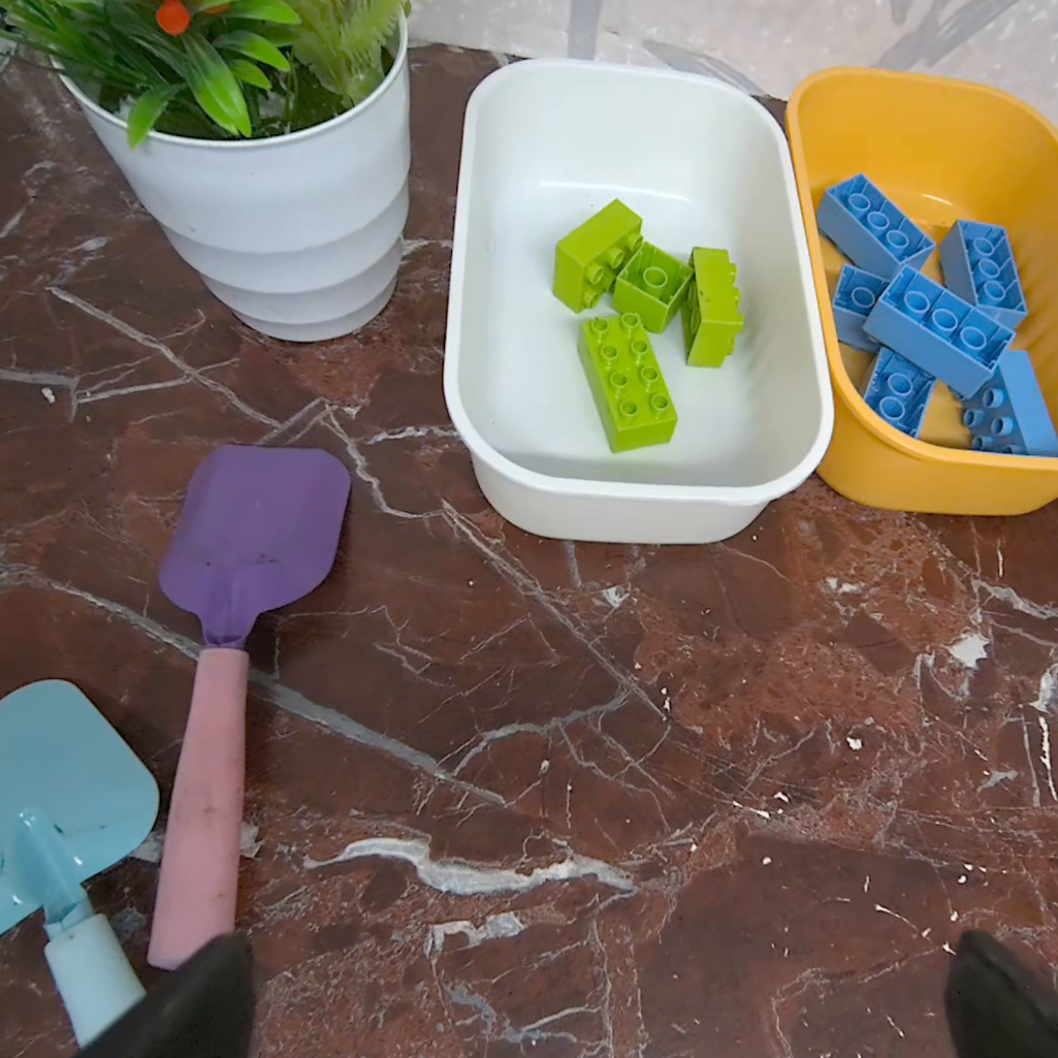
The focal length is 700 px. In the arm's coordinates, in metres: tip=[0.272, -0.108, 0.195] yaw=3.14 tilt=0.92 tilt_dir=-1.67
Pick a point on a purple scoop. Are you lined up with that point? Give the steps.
Purple scoop: at (247, 562)
Where the gripper would land if lowered straight down: (525, 957)
Offset right in the picture ≈ -0.117 m
Offset up in the picture ≈ 0.135 m
Picture right, in the arm's axes = (cos(yaw), sin(yaw)) = (cos(3.14), sin(3.14)) = (-1.000, 0.002)
Picture up, in the arm's axes = (-sin(yaw), cos(yaw)) = (-0.002, -1.000)
Move = offset right · picture right + offset up · picture up = -0.117 · (-1.000, 0.002) + 0.135 · (-0.002, -1.000) = (0.117, -0.135) m
New position = tip + move = (0.272, -0.108) + (0.117, -0.135) = (0.389, -0.243) m
Distance to move = √(0.117² + (-0.135)²) = 0.179 m
Lined up (within 0.02 m)? 0.179 ≥ 0.02, so no
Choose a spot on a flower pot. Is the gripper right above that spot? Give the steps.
Flower pot: at (282, 217)
Where the gripper would land if lowered straight down: (525, 957)
Offset right in the picture ≈ -0.108 m
Offset up in the picture ≈ 0.247 m
Picture right, in the arm's axes = (cos(yaw), sin(yaw)) = (cos(3.14), sin(3.14)) = (-1.000, 0.002)
Picture up, in the arm's axes = (-sin(yaw), cos(yaw)) = (-0.002, -1.000)
Move = offset right · picture right + offset up · picture up = -0.108 · (-1.000, 0.002) + 0.247 · (-0.002, -1.000) = (0.108, -0.247) m
New position = tip + move = (0.272, -0.108) + (0.108, -0.247) = (0.380, -0.355) m
Distance to move = √(0.108² + (-0.247)²) = 0.270 m
Lined up (within 0.02 m)? 0.270 ≥ 0.02, so no
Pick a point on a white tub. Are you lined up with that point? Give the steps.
White tub: at (577, 131)
Where the gripper would land if lowered straight down: (525, 957)
Offset right in the picture ≈ 0.012 m
Offset up in the picture ≈ 0.385 m
Picture right, in the arm's axes = (cos(yaw), sin(yaw)) = (cos(3.14), sin(3.14)) = (-1.000, 0.002)
Picture up, in the arm's axes = (-sin(yaw), cos(yaw)) = (-0.002, -1.000)
Move = offset right · picture right + offset up · picture up = 0.012 · (-1.000, 0.002) + 0.385 · (-0.002, -1.000) = (-0.013, -0.385) m
New position = tip + move = (0.272, -0.108) + (-0.013, -0.385) = (0.259, -0.493) m
Distance to move = √((-0.013)² + (-0.385)²) = 0.385 m
Lined up (within 0.02 m)? 0.385 ≥ 0.02, so no
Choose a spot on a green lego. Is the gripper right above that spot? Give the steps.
Green lego: at (626, 381)
Where the gripper would land if lowered straight down: (525, 957)
Offset right in the picture ≈ 0.039 m
Offset up in the picture ≈ 0.235 m
Picture right, in the arm's axes = (cos(yaw), sin(yaw)) = (cos(3.14), sin(3.14)) = (-1.000, 0.002)
Picture up, in the arm's axes = (-sin(yaw), cos(yaw)) = (-0.002, -1.000)
Move = offset right · picture right + offset up · picture up = 0.039 · (-1.000, 0.002) + 0.235 · (-0.002, -1.000) = (-0.039, -0.235) m
New position = tip + move = (0.272, -0.108) + (-0.039, -0.235) = (0.233, -0.343) m
Distance to move = √((-0.039)² + (-0.235)²) = 0.238 m
Lined up (within 0.02 m)? 0.238 ≥ 0.02, so no
